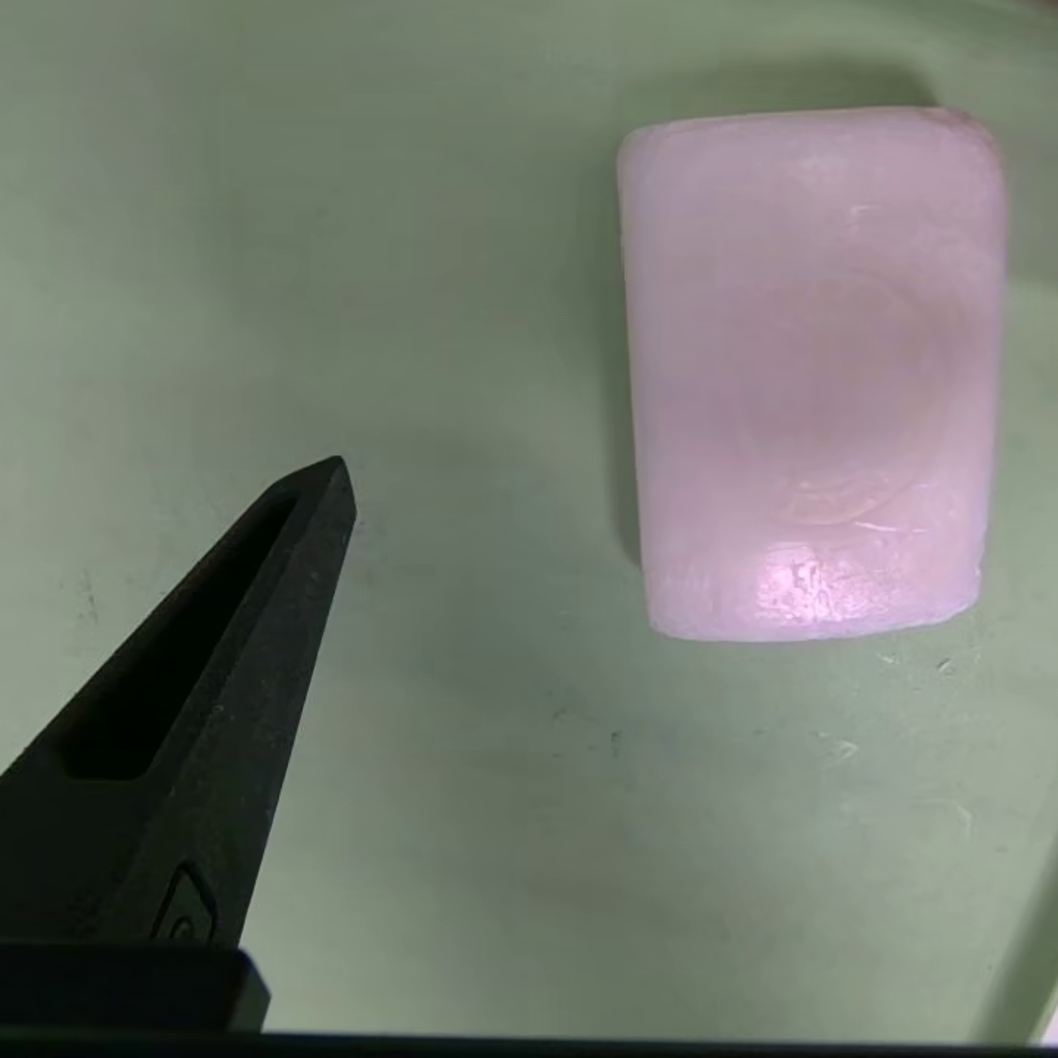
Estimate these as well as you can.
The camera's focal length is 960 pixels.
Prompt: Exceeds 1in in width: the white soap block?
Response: Yes

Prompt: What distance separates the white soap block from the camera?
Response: Approx. 5.9in

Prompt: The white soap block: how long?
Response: Approx. 3.4in

